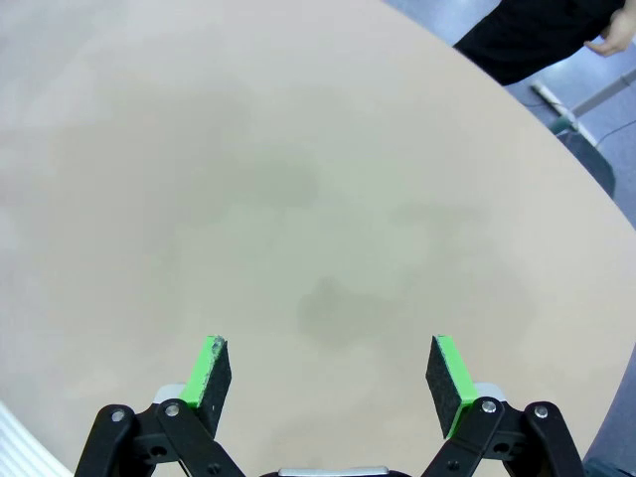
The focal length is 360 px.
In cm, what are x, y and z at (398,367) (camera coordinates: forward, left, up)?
(28.6, -6.7, -10.2)

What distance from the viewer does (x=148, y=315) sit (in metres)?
0.269

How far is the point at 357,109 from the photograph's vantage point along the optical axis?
0.312m

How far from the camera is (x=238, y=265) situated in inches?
11.12

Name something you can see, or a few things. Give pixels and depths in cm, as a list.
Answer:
- bare tabletop (298,200): 29.5 cm

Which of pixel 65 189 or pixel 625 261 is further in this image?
pixel 625 261

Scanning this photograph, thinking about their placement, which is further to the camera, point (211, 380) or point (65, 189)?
point (65, 189)

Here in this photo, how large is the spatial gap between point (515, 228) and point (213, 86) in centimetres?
31.7

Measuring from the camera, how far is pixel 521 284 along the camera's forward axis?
1.016 ft

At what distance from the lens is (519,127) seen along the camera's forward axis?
33.5cm

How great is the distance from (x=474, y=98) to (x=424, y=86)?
5.8cm

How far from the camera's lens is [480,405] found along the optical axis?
0.299 feet

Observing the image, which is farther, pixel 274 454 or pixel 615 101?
pixel 615 101

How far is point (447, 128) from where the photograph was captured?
322mm

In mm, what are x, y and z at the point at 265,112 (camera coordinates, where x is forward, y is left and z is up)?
(302, 47, 117)

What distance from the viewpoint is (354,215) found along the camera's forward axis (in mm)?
299

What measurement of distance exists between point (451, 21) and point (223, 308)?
5.712 feet

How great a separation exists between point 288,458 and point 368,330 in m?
0.130
